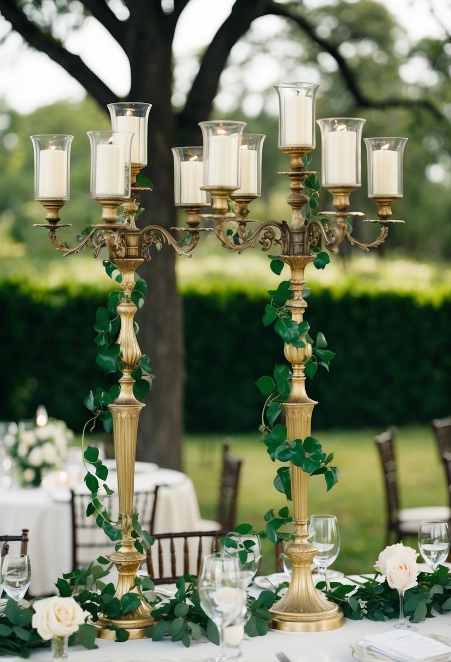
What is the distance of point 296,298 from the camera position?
523 centimetres

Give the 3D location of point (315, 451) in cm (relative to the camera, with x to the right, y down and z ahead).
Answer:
(25, 33, 503)

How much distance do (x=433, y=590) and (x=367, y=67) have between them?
18973 millimetres

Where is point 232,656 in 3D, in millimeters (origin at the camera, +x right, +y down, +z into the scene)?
(16, 773, 4289)

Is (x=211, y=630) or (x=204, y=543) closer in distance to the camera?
(x=211, y=630)

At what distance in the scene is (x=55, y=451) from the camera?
35.6ft

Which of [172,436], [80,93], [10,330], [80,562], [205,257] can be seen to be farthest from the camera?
[80,93]

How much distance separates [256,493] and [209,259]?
968 cm

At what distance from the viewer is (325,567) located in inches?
224

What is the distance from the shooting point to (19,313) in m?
23.8

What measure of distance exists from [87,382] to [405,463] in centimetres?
464

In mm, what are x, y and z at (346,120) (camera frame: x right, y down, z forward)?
(326, -566, 4848)

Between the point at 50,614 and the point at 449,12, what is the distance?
10.6 meters

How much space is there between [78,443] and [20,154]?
98.4ft

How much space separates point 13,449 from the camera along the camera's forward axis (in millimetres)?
10859

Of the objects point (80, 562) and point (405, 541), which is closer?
point (80, 562)

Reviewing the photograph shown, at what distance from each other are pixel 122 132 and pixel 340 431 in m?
21.2

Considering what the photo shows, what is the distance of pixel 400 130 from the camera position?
97.7 ft

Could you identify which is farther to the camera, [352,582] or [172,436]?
[172,436]

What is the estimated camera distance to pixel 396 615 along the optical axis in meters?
5.43

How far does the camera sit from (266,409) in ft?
18.6

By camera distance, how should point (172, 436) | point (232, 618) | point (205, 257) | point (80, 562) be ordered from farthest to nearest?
point (205, 257) > point (172, 436) > point (80, 562) > point (232, 618)

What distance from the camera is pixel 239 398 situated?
25266 mm
